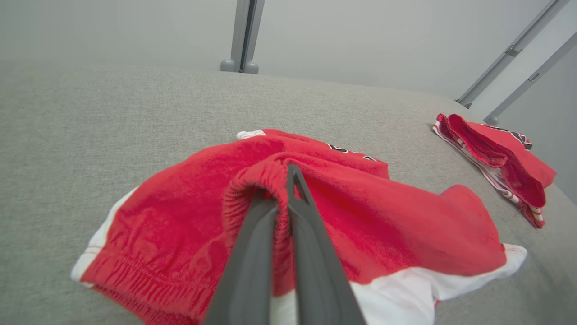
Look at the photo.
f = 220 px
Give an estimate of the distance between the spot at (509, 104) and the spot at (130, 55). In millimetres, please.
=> 1385 mm or so.
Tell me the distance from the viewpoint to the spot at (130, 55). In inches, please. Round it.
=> The camera is 21 in from the spot at (130, 55).
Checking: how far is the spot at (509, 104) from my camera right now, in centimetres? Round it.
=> It's roughly 90 cm from the lens.
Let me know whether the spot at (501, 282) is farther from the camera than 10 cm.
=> yes
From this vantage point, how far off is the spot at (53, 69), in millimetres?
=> Roughly 250 mm from the viewpoint.
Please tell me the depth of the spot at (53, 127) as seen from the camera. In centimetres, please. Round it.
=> The spot at (53, 127) sits about 19 cm away.
